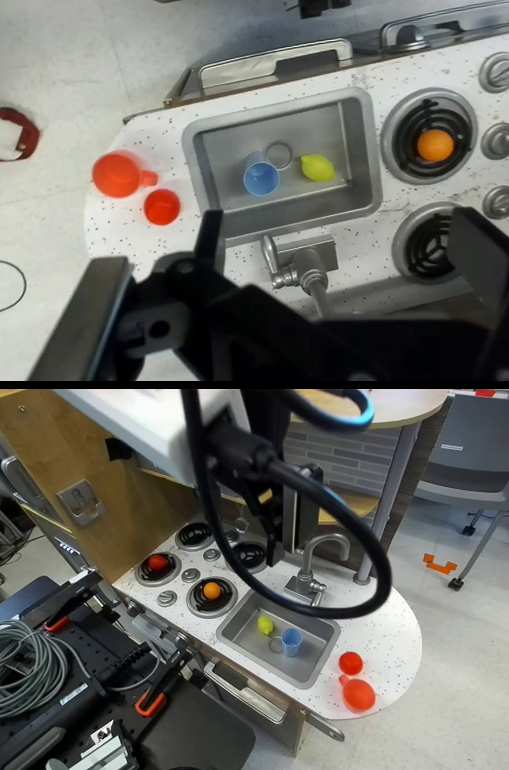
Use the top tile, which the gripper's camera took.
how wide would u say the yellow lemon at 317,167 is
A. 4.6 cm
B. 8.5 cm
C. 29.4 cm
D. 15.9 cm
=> A. 4.6 cm
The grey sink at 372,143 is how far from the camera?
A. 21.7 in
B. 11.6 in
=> A. 21.7 in
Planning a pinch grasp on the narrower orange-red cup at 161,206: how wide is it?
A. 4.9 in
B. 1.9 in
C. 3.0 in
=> B. 1.9 in
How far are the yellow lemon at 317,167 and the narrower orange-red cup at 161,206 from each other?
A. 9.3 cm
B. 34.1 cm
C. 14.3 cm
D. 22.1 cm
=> D. 22.1 cm
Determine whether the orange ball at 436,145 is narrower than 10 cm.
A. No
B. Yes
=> B. Yes
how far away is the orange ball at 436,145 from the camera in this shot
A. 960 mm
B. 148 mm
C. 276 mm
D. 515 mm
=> D. 515 mm
